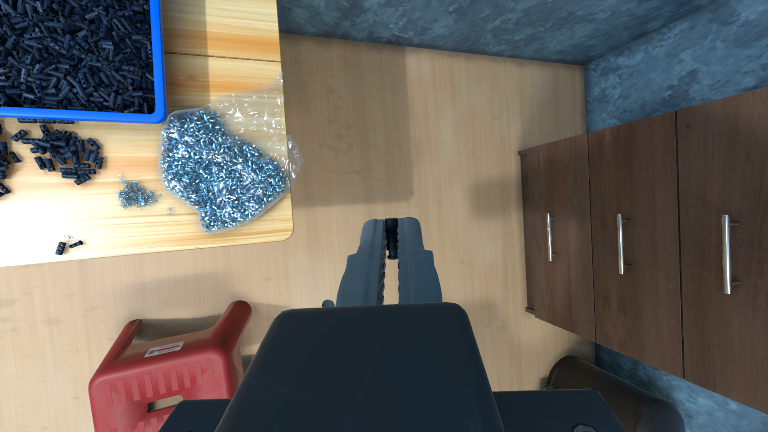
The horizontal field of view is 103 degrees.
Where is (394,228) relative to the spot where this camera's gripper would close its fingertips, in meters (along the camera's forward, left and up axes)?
(-0.004, -0.001, 0.002)

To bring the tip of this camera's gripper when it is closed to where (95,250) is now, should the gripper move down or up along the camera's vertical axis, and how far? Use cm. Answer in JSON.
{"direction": "down", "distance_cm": 4.1}

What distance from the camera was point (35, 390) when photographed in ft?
2.640

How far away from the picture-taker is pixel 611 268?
0.928m

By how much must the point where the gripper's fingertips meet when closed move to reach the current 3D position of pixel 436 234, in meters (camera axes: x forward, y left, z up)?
(1.000, -0.195, -0.061)

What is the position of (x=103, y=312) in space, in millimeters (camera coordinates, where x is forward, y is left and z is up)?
(848, 772, -265)

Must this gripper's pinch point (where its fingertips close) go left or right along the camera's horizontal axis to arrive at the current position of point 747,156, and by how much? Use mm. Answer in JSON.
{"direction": "right", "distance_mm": 754}

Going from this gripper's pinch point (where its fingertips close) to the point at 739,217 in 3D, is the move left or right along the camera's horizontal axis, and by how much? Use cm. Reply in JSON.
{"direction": "right", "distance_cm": 75.7}

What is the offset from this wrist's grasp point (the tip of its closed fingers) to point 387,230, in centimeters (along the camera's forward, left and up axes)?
(0.1, 0.2, 0.1)

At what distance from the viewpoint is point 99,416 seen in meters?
0.642

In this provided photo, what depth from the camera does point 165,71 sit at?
471mm

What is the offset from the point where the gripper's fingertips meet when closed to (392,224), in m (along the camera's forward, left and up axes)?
(-0.004, 0.000, 0.004)

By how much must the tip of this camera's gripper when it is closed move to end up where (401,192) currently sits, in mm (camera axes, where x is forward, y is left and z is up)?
(953, -59, 94)

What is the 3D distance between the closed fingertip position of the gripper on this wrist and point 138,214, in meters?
0.475

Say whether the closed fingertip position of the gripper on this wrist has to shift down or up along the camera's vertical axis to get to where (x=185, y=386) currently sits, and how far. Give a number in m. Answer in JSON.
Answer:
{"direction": "down", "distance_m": 0.373}

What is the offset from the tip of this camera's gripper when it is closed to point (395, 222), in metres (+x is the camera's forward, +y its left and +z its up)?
(-0.003, -0.002, 0.005)

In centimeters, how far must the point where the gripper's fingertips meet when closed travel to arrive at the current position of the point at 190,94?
48.1

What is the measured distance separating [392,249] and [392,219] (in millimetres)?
16
